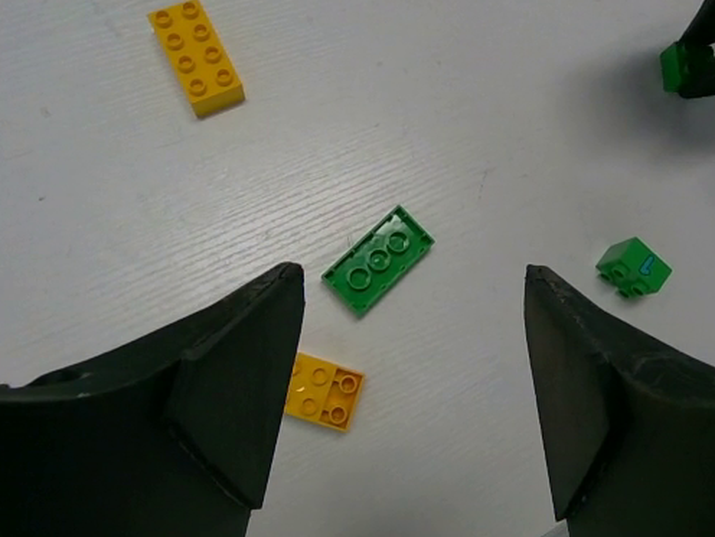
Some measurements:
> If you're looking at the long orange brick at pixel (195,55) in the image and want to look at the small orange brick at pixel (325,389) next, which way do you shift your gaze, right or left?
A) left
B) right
B) right
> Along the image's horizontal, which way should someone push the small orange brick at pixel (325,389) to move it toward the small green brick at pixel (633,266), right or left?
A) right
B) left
A) right
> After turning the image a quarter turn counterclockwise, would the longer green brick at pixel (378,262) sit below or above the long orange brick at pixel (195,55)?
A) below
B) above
B) above
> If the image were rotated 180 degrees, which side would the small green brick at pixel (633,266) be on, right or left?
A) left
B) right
A) left
